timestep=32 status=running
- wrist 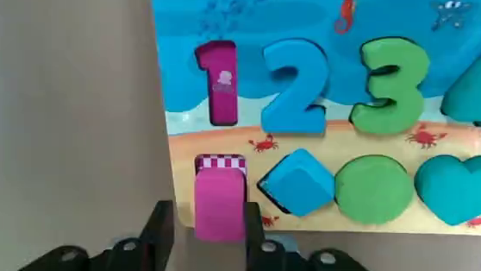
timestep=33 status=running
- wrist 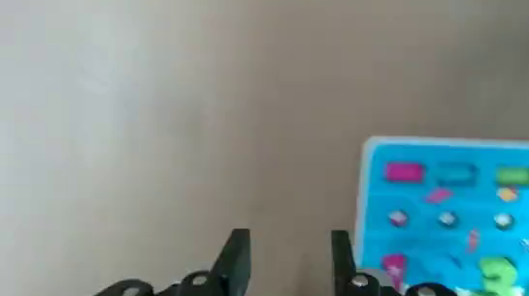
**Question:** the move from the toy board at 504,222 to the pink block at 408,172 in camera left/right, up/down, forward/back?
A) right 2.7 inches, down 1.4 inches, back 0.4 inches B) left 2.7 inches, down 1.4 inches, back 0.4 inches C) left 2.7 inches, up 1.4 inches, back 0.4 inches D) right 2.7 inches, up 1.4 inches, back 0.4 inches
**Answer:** C)

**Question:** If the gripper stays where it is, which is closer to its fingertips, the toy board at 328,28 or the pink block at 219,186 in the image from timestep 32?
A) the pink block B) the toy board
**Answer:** A)

